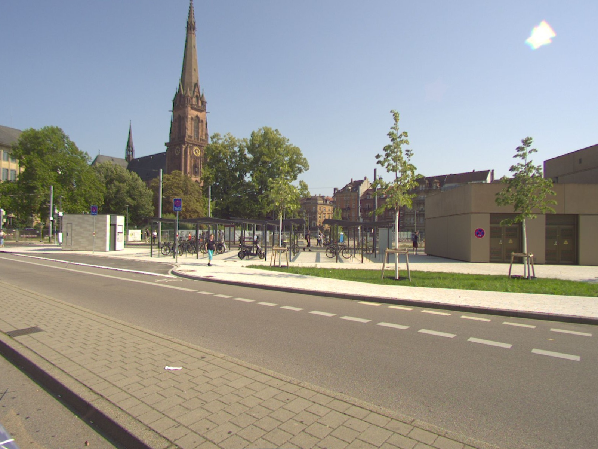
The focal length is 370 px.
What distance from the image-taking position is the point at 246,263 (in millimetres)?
21219

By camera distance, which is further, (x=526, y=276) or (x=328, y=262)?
(x=328, y=262)

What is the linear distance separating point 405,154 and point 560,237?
14632 mm

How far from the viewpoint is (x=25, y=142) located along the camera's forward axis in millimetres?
66864

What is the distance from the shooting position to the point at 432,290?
10715mm

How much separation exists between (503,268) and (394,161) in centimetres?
1046

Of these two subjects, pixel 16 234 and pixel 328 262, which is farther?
pixel 16 234

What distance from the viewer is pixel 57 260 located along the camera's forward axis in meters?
19.6

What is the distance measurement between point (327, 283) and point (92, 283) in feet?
23.1

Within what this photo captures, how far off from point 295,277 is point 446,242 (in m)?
16.6

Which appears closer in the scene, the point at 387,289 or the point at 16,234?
the point at 387,289

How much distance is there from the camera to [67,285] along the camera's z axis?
9.96m

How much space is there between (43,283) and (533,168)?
18.0 meters

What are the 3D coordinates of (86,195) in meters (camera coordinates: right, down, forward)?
(-40.65, -5.34, 68.43)

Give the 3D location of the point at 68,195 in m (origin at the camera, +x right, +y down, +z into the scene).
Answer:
(-42.50, -5.26, 65.93)

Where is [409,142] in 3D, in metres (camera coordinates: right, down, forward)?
(3.78, -2.74, 13.19)

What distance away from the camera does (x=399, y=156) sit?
13.1 meters

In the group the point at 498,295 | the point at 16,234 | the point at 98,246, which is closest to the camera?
the point at 498,295

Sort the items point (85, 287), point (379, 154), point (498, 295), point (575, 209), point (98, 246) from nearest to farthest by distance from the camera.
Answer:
point (85, 287) → point (498, 295) → point (379, 154) → point (575, 209) → point (98, 246)

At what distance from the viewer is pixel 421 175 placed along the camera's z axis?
13.4m

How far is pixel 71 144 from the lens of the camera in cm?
6944

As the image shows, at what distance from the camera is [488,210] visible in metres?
22.4

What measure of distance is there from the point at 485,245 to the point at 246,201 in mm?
47644
